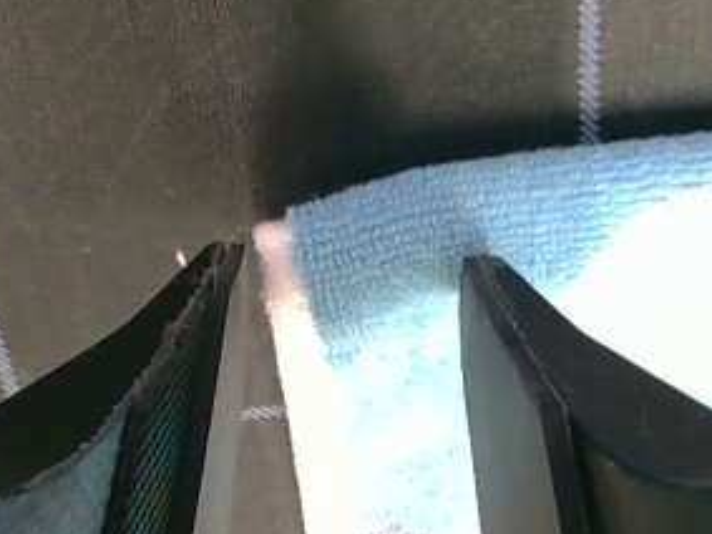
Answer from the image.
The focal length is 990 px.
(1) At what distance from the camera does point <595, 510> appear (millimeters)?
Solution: About 69 millimeters.
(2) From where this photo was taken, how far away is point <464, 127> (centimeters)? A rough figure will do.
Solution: Roughly 16 centimeters.
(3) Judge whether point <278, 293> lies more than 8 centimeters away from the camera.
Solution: Yes
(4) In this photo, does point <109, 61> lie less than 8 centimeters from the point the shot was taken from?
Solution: No
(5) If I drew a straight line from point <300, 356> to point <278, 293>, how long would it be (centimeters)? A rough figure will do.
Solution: 1 centimeter
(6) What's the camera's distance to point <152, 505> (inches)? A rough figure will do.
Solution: The camera is 3 inches from point <152, 505>.
